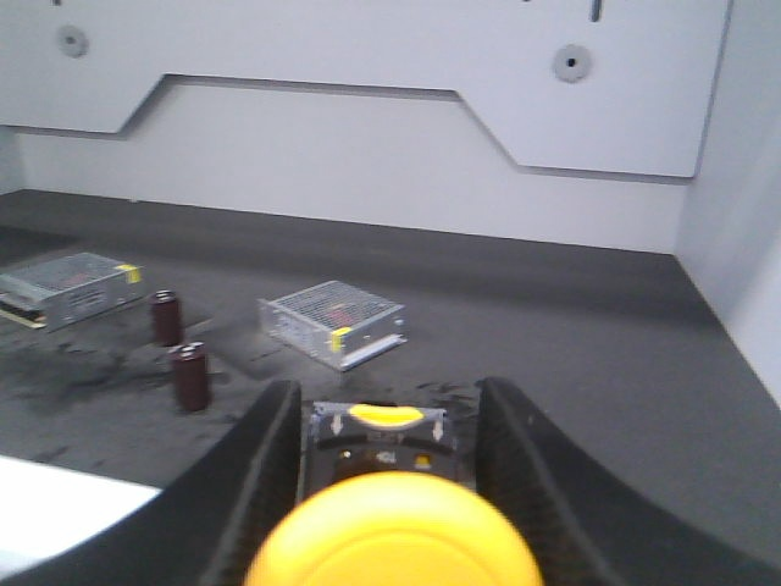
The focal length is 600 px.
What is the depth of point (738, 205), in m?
0.731
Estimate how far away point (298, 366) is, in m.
0.601
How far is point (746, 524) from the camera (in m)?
0.420
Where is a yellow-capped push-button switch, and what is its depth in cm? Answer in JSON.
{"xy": [375, 415], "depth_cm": 11.6}
